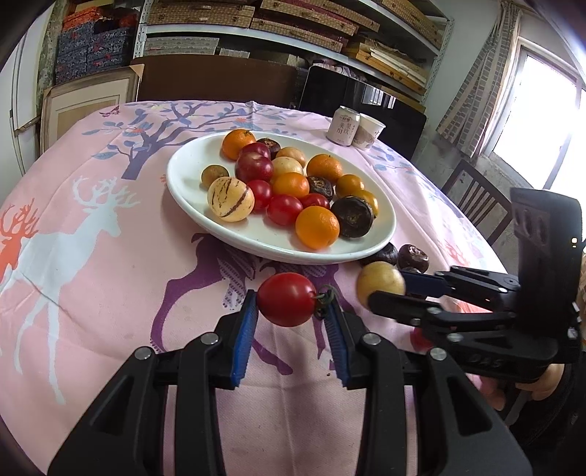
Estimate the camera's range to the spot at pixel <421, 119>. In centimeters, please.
124.6 cm
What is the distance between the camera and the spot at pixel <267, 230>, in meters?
0.198 m
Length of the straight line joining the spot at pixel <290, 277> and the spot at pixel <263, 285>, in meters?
0.014 m
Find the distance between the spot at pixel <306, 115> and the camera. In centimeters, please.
60.6 cm
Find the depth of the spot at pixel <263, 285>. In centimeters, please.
11.2 cm
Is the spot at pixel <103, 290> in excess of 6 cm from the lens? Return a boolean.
True
